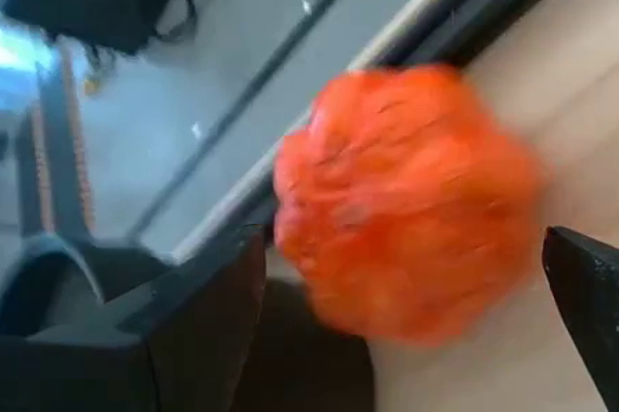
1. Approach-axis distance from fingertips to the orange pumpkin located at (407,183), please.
Approx. 8 millimetres.
